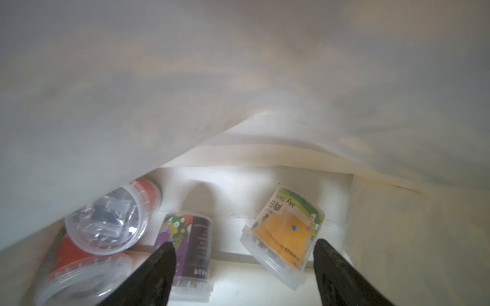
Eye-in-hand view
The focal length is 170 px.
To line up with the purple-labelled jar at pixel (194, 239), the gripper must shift left.
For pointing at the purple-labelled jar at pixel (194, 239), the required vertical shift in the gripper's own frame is down.
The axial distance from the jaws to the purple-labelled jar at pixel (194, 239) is 47 mm.
